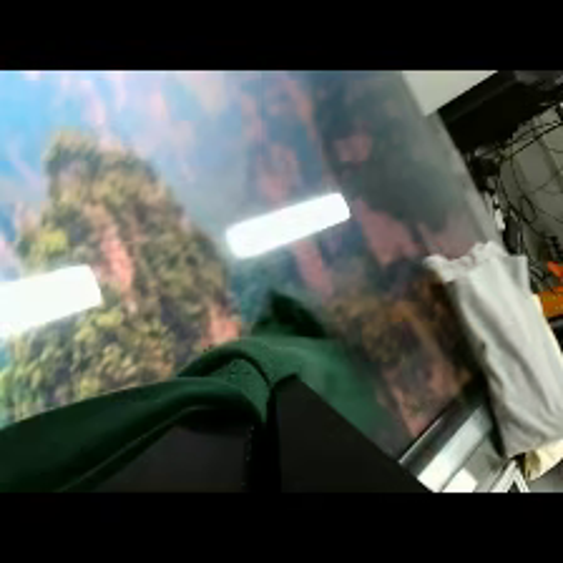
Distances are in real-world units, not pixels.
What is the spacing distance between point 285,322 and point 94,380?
0.251 meters

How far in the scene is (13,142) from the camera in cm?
53.6

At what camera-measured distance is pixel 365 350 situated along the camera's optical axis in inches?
30.66

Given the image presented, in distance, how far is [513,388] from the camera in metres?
0.927

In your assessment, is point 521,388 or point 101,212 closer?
point 101,212

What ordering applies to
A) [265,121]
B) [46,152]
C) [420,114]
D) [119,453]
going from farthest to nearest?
[420,114] → [265,121] → [46,152] → [119,453]

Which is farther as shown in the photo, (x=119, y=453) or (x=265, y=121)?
(x=265, y=121)

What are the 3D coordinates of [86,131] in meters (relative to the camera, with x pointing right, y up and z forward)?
(-0.173, 0.157, 0.593)

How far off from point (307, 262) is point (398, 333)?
182 mm

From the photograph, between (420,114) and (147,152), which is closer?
(147,152)

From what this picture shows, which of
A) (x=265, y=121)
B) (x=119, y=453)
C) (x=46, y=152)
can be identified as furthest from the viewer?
(x=265, y=121)

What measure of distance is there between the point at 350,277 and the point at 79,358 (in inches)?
15.95

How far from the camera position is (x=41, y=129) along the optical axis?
55.8 cm

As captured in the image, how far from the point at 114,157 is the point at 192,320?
0.597 feet

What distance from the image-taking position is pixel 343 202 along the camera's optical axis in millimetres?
843

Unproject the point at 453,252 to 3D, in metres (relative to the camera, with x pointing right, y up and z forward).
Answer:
(0.319, 0.065, 1.009)

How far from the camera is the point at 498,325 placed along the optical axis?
0.919m

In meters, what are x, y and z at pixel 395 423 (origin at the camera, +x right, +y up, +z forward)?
(0.172, -0.171, 0.778)

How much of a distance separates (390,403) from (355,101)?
47.6 centimetres

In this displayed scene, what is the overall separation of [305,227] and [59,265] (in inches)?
13.44

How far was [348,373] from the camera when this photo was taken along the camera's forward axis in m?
0.742

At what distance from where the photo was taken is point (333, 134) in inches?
34.53

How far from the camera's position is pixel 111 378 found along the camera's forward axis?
1.724 feet
